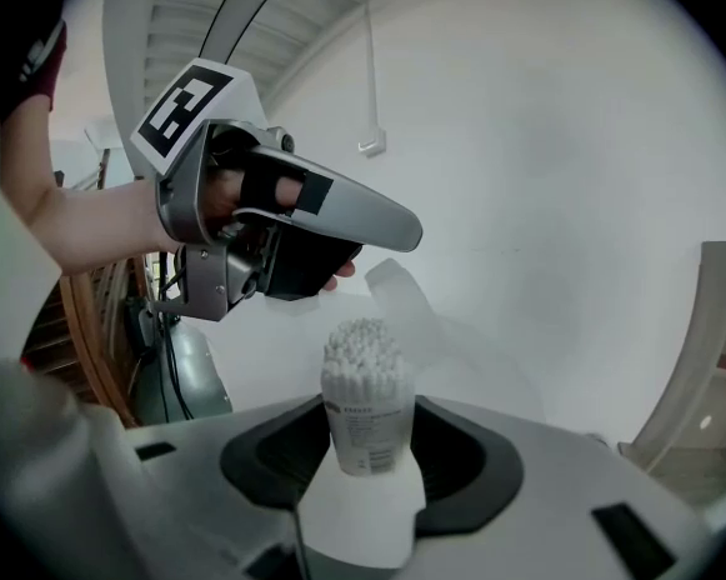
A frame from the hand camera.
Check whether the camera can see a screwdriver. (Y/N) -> N
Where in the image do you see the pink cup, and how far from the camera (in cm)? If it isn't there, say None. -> None
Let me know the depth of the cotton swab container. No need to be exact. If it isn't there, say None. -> 8 centimeters
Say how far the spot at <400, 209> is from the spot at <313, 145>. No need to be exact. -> 103 centimeters
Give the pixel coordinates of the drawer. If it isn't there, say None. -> None
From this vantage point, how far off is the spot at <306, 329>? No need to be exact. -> 43 centimeters
